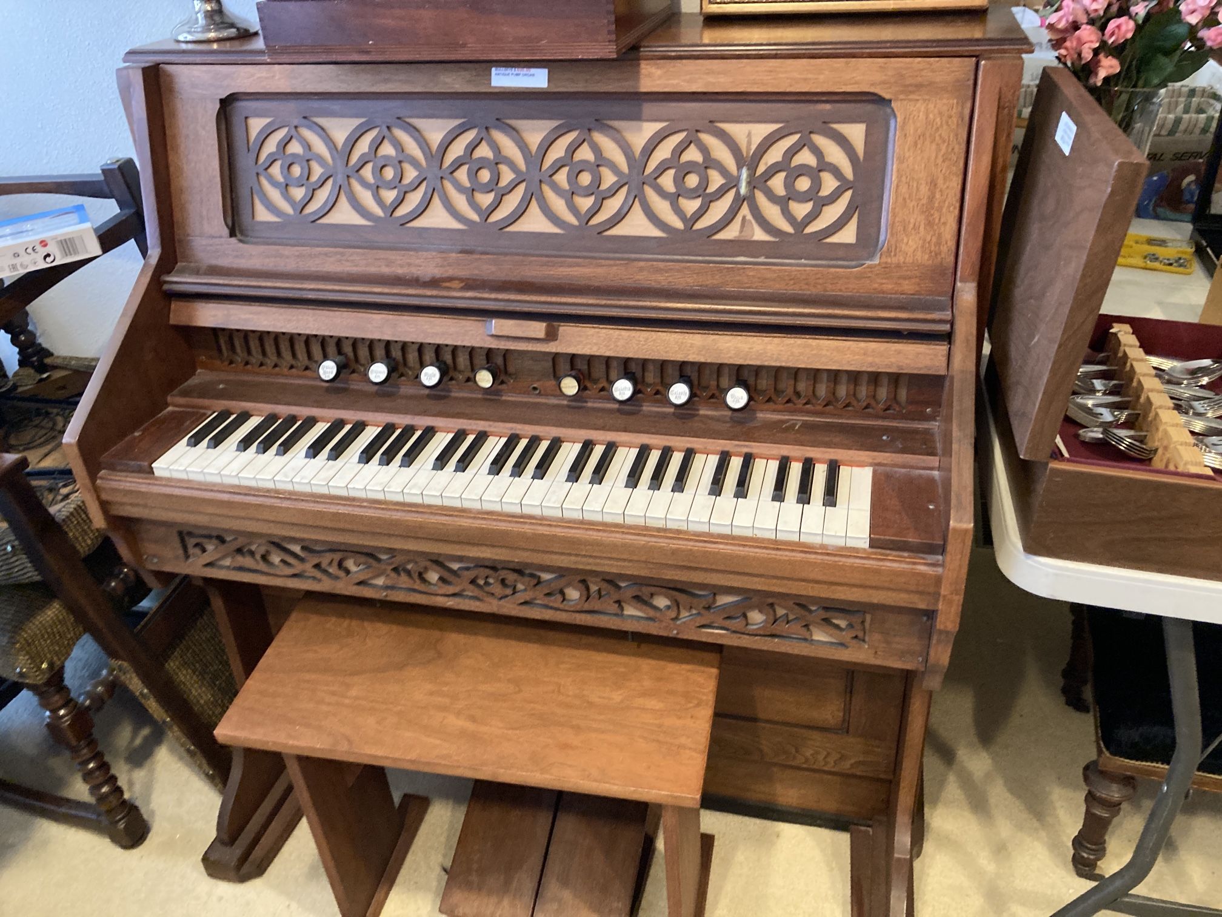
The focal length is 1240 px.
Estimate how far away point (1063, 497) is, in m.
1.289
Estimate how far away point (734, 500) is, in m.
1.409
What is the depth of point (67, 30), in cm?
185.1
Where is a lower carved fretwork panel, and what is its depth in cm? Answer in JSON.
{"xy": [550, 593], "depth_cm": 150.8}
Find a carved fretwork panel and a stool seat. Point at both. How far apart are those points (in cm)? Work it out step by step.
Carved fretwork panel: pixel (585, 364), depth ≈ 155.9 cm
Stool seat: pixel (484, 700), depth ≈ 152.1 cm
Difference in the image plane ≈ 43.2 cm
Depth difference = 155.9 − 152.1 = 3.8 cm
Straight-line distance = √(difference in the image plane² + depth difference²) = √(43.2² + 3.8²) = 43.4 cm
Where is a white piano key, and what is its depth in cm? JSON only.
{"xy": [790, 506], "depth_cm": 139.1}
